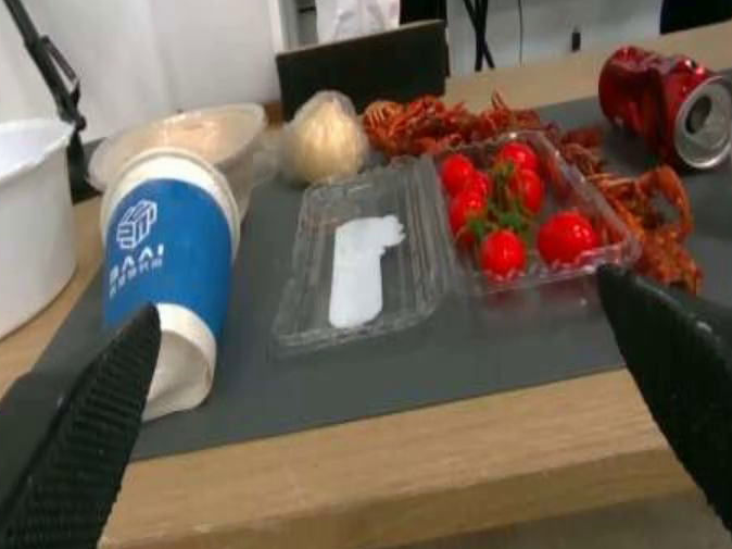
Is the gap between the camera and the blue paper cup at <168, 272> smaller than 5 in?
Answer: Nope.
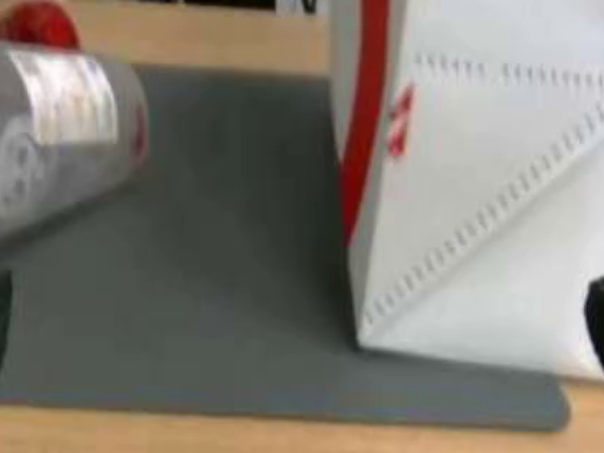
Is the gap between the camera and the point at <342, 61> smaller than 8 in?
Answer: Nope.
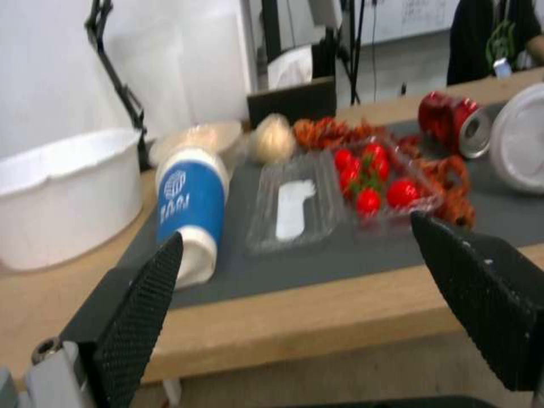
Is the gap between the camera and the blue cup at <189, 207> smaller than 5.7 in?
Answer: Nope.
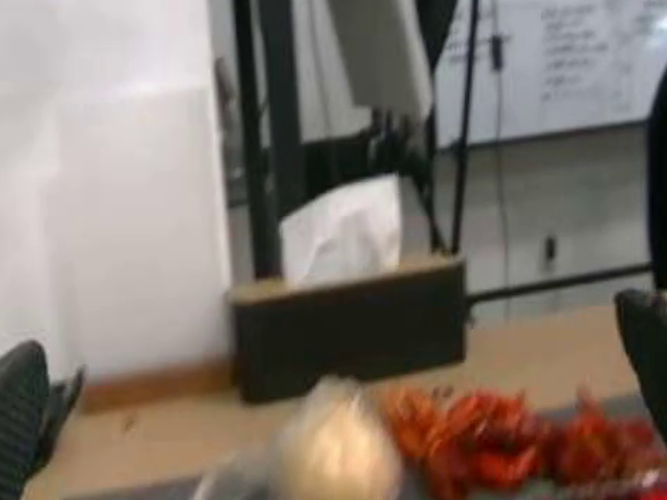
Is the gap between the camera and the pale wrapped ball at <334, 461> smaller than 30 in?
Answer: Yep.
